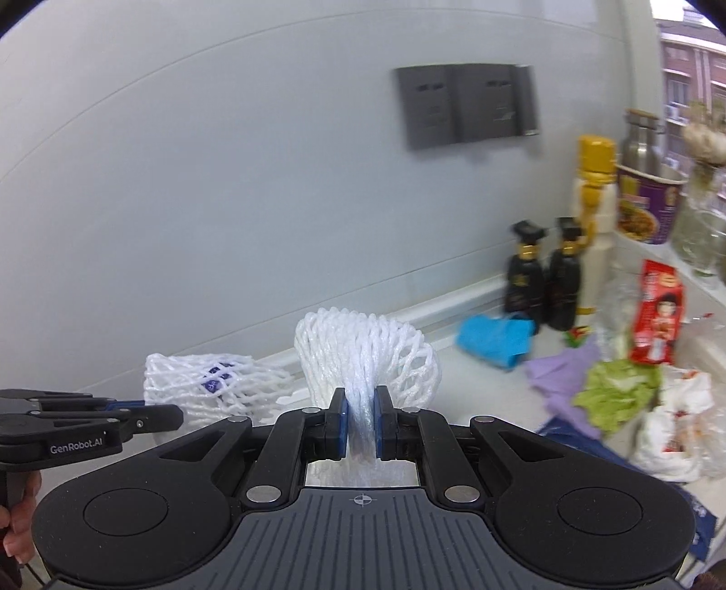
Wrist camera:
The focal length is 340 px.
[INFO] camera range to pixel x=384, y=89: 10.9 in
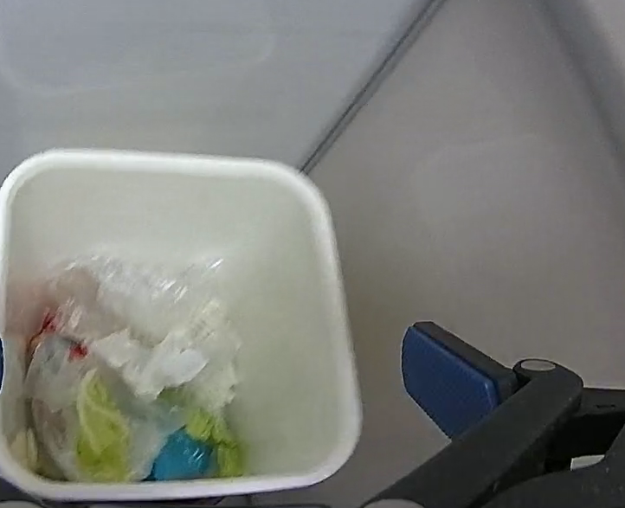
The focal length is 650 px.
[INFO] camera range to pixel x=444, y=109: 14.8 in
